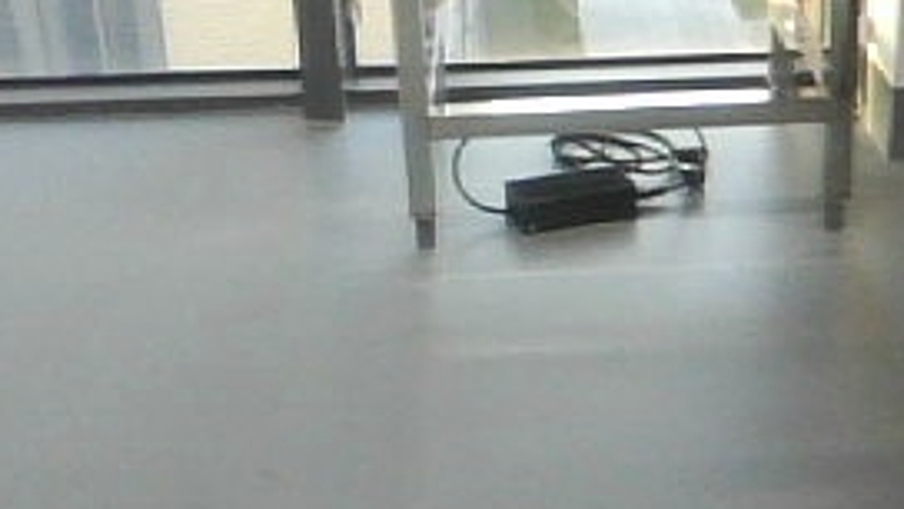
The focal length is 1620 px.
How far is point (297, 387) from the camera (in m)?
1.893
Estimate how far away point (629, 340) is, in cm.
193.2
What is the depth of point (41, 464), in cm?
177.0
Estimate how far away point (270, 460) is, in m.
1.724
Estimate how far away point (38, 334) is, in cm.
204.8
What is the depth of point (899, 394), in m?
1.825
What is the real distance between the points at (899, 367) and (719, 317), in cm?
27.5
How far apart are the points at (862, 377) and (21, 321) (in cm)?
106.4
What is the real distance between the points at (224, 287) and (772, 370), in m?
0.748
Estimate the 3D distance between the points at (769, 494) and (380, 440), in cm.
43.0
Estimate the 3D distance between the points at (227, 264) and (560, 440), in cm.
66.3
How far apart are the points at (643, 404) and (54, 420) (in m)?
0.673
